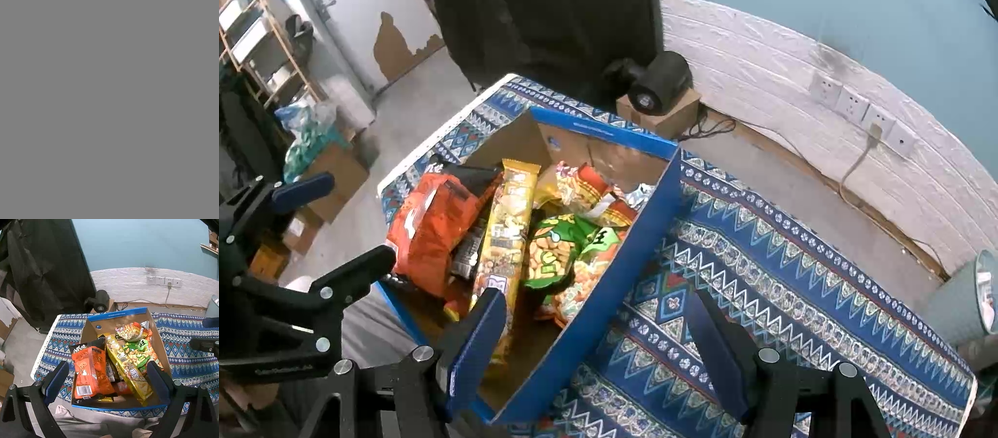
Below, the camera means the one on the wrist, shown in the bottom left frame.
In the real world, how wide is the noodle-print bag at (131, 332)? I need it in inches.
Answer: 3.2
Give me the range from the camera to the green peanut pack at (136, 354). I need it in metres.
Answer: 0.264
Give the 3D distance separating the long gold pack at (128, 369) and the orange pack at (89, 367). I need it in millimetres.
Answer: 90
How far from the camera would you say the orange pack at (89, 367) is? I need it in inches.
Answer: 7.9
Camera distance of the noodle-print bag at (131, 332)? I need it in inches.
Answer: 11.2
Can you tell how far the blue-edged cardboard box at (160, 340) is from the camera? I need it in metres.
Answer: 0.244
